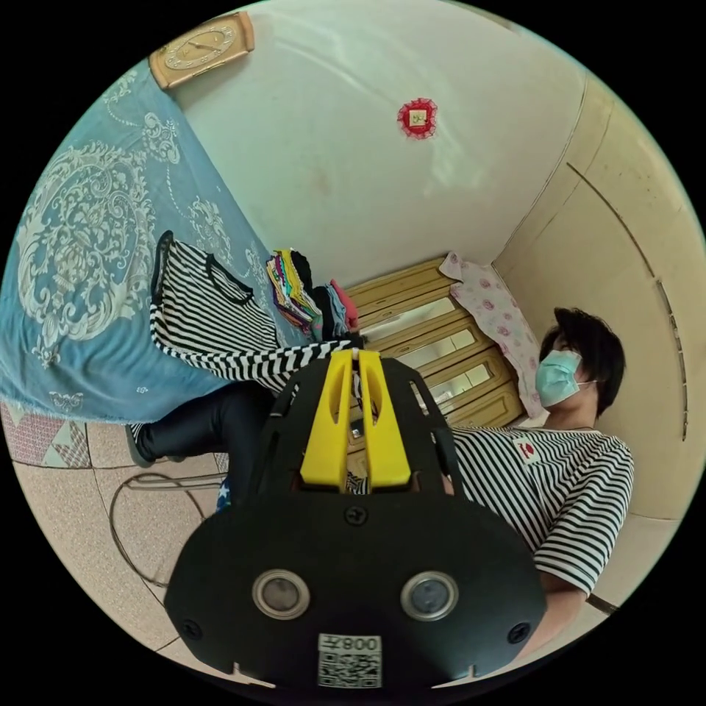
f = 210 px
> Give me the depth of the spot at pixel (468,219). (Unit: feet) Format: JSON
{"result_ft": 5.5}
> Could you work out the distance between the spot at pixel (486,323) and the spot at pixel (254,292), in feet? Format: JSON
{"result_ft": 6.9}
> How far do you reckon the spot at pixel (334,319) is from the spot at pixel (396,243), in feet? Format: JSON
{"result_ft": 3.2}
> Which is further off, the spot at pixel (334,319) or the spot at pixel (254,292)? Format: JSON
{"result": "spot at pixel (334,319)"}
> Range to the spot at pixel (396,243), in feet? Format: JSON
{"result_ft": 5.8}
